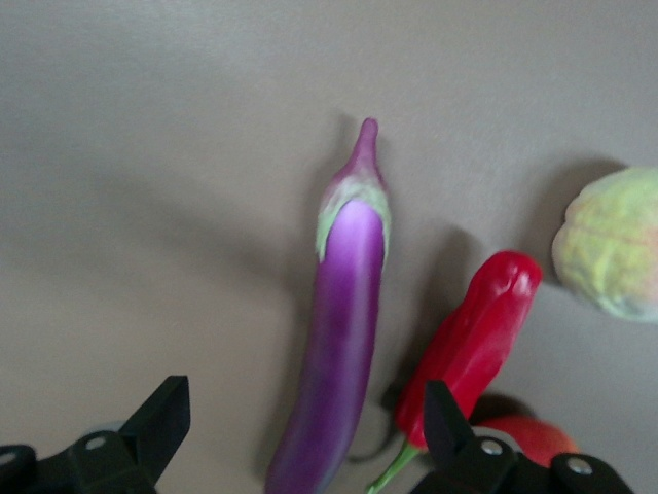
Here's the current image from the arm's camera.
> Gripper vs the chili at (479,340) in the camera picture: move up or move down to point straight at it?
up
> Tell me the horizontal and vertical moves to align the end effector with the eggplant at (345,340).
right by 0.7 inches / up by 0.4 inches
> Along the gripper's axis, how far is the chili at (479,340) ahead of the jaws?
1.7 inches
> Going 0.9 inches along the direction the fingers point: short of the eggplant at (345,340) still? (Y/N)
Y
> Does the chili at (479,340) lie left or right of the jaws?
right
